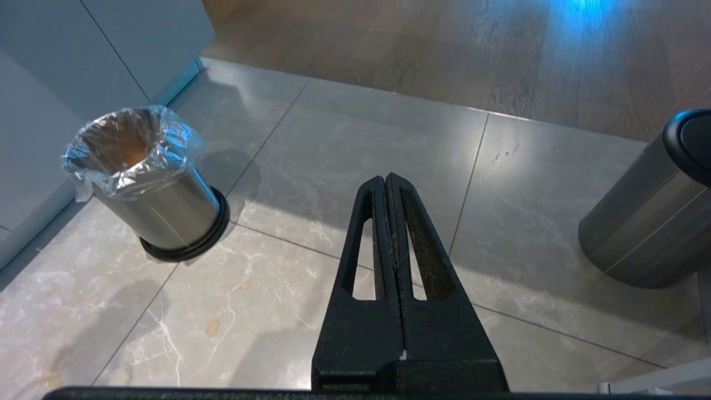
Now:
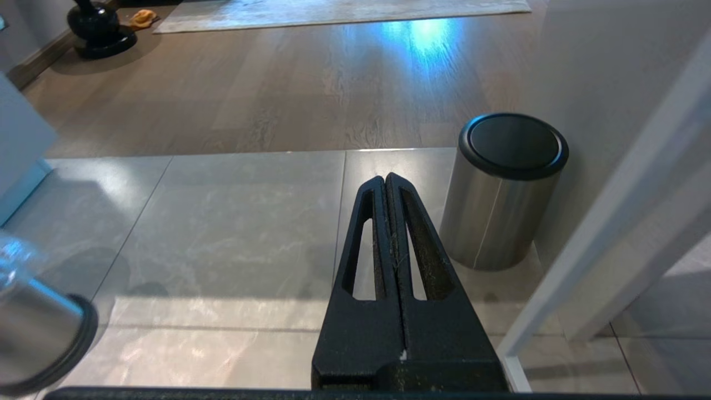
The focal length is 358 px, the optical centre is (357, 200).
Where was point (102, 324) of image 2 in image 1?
[232, 221]
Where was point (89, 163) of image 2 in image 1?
[235, 68]
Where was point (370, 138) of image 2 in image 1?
[519, 104]
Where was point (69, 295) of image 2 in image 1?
[210, 188]
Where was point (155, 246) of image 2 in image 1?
[285, 162]
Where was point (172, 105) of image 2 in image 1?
[316, 25]
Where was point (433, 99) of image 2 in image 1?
[602, 75]
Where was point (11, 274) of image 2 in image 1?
[184, 159]
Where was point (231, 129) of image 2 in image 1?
[371, 63]
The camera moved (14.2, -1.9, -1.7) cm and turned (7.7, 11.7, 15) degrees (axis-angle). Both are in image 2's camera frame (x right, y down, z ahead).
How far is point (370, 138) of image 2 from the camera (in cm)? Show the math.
Match in image 1: (519, 104)
Lens distortion: small
Without the rotation = (519, 104) rotated by (-7.7, -11.7, -15) degrees = (413, 132)
Parallax in x = 413 - 370 = 43 px
Pixels from centre = 413 - 357 = 56 px
Depth = (focal length * move right - pixels from centre * move ahead) / parallax = (358 * 14.2 - 56 * (-1.7)) / 43 = (5083.6 - (-95.2)) / 43 = 5178.8 / 43 = 120.4 cm
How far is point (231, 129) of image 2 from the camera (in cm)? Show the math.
Match in image 1: (371, 63)
Lens distortion: small
Without the rotation = (371, 63) rotated by (-7.7, -11.7, -15) degrees = (270, 123)
Parallax in x = 270 - 231 = 39 px
Pixels from centre = 270 - 357 = -87 px
Depth = (focal length * move right - pixels from centre * move ahead) / parallax = (358 * 14.2 - (-87) * (-1.7)) / 39 = (5083.6 - 147.9) / 39 = 4935.7 / 39 = 126.6 cm
